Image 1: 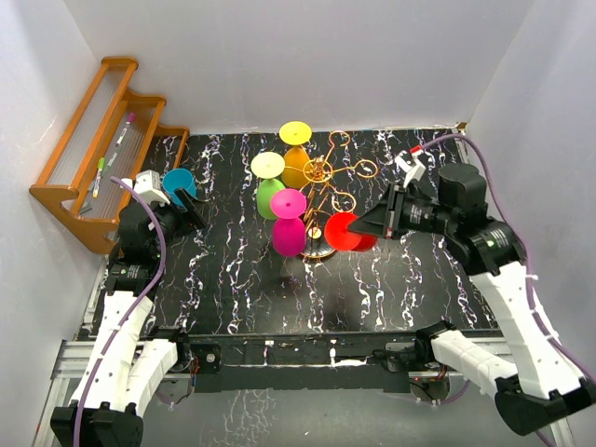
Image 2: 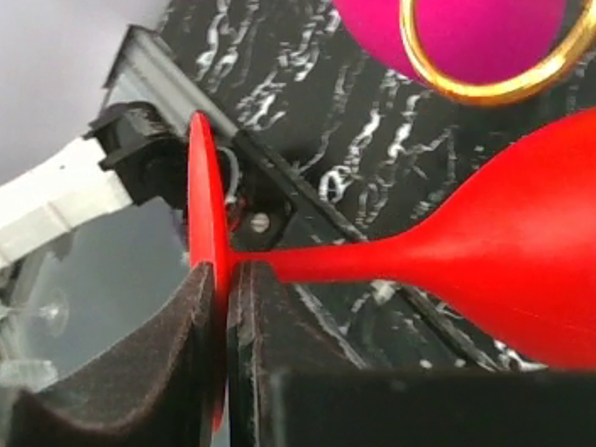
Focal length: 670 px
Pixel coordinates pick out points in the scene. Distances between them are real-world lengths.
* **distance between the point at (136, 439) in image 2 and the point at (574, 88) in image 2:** 17.3 inches
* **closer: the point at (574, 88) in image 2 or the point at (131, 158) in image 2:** The point at (574, 88) in image 2
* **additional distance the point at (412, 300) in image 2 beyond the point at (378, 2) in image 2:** 10.1 inches
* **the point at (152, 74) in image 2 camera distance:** 32.3 inches
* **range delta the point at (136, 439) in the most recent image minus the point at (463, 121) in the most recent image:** -17.1 inches
